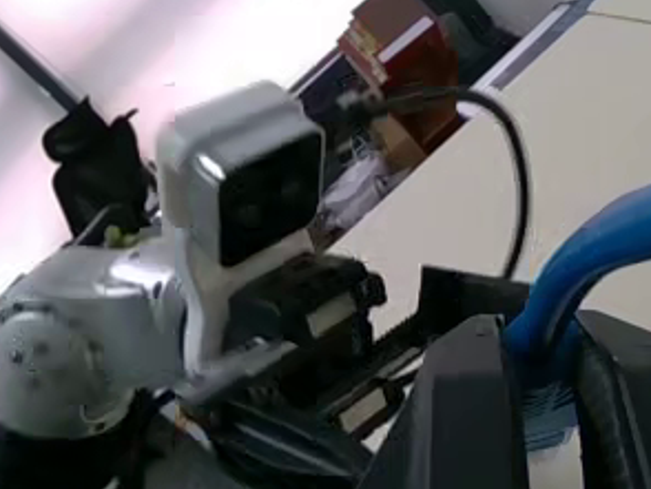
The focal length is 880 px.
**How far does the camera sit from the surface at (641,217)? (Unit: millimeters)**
Depth: 66 mm.

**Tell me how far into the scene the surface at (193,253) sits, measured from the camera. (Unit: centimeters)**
Estimated at 27.1 cm.

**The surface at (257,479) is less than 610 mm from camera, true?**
Yes

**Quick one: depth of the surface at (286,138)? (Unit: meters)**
The surface at (286,138) sits about 0.255 m away.

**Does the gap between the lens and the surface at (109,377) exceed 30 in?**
No

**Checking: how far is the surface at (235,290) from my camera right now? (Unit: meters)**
Roughly 0.277 m from the viewpoint.

